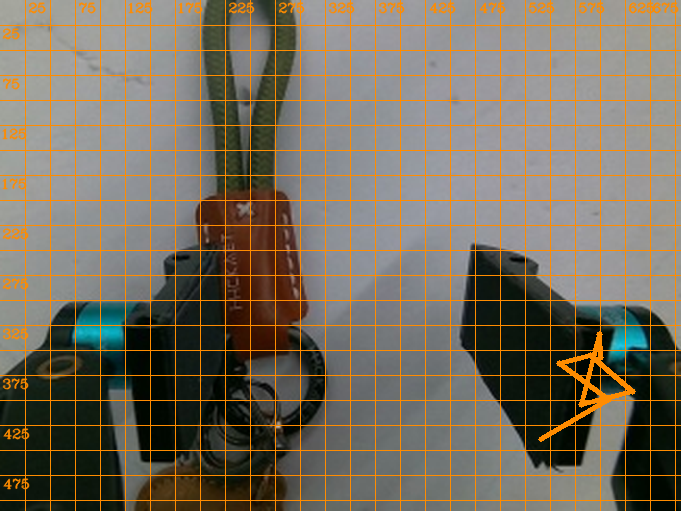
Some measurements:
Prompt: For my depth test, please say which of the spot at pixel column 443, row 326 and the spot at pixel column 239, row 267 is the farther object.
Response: The spot at pixel column 443, row 326

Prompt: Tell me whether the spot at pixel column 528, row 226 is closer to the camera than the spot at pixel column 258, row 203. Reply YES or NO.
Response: NO

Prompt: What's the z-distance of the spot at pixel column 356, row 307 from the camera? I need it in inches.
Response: Roughly 4.8 inches

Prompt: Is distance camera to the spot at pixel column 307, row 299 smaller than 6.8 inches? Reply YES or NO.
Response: YES

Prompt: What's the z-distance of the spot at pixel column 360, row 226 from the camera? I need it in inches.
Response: Roughly 5.0 inches

